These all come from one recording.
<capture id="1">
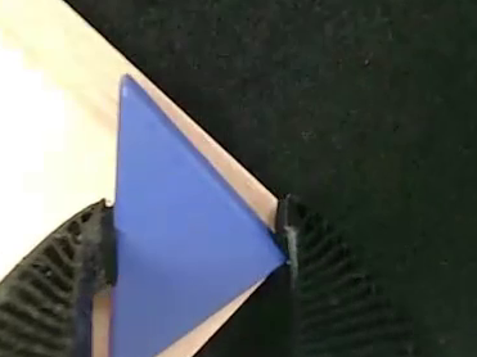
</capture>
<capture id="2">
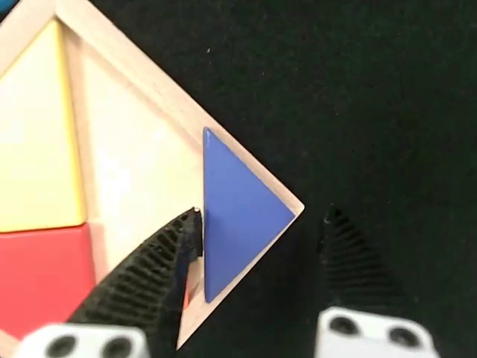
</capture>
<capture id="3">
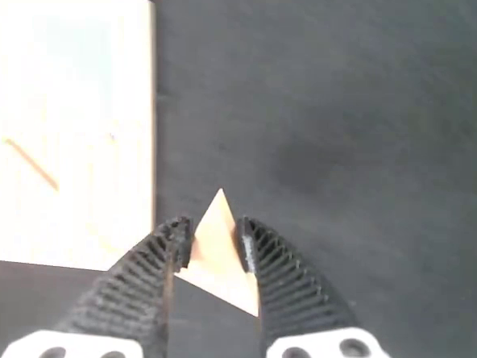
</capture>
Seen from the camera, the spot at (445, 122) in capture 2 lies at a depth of 6.1 inches.
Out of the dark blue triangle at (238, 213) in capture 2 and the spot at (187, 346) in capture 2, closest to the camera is the dark blue triangle at (238, 213) in capture 2.
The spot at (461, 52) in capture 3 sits 6.1 inches from the camera.
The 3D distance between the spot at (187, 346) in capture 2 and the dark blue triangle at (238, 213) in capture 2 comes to 2.7 inches.
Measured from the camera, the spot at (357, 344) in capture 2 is 2.8 inches away.
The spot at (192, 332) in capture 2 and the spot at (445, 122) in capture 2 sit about 5.8 inches from each other.
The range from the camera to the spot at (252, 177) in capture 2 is 4.8 inches.
